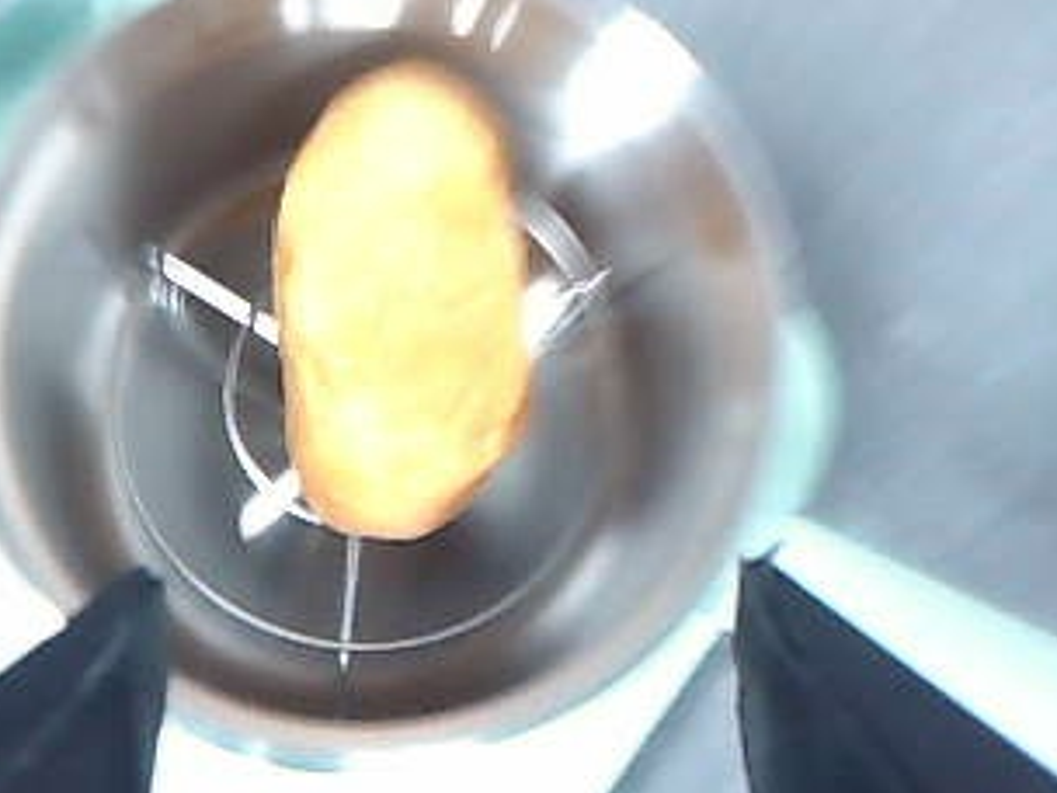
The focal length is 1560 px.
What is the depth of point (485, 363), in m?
0.29
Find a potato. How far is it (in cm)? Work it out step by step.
Position in the image: (398, 255)
Edge pixels: (393, 64), (410, 537)
Apparent span = sqrt((410 - 393)^2 + (537 - 64)^2) = 473 px
Real span ≈ 9.2 cm
Depth = focal length * real span / apparent span = 1560 * 9.2 / 473 = 30.3 cm
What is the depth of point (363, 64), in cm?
31.3
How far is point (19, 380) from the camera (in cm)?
28.5
